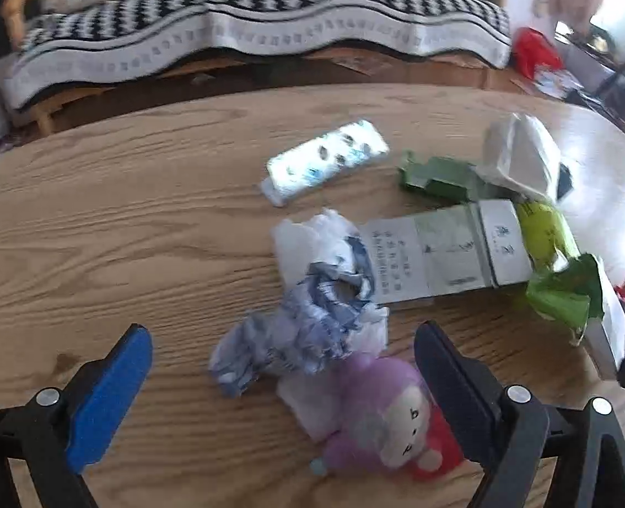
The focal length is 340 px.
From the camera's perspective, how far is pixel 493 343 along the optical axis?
0.186 metres

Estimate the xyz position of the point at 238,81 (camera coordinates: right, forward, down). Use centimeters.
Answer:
(-30.0, 127.4, -72.6)

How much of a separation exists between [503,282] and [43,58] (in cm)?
105.7

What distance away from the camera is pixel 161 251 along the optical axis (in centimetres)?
21.2

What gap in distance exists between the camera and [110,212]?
23.0 centimetres

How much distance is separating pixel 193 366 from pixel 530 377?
0.665ft

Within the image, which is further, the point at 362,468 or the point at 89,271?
the point at 89,271

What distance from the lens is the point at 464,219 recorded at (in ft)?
0.641

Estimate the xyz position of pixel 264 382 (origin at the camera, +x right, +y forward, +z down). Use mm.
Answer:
(-24, 167, 67)

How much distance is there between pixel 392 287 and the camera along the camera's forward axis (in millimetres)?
190

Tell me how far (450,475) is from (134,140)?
36.6 centimetres

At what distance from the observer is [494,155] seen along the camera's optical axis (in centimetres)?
20.5

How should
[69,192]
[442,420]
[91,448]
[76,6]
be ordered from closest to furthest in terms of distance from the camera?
[91,448]
[442,420]
[69,192]
[76,6]

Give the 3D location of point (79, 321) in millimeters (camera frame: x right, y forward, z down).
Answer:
(-145, 174, 46)

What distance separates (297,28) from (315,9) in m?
0.074

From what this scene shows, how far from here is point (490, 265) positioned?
0.587 feet

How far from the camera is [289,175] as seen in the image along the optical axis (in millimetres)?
229

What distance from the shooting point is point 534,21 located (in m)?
1.589

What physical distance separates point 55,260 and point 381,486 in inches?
10.12

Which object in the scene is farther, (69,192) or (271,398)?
(69,192)

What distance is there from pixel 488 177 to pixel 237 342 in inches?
7.41

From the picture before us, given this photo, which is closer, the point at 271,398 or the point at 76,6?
the point at 271,398

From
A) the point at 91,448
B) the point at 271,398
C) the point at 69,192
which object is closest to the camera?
the point at 91,448
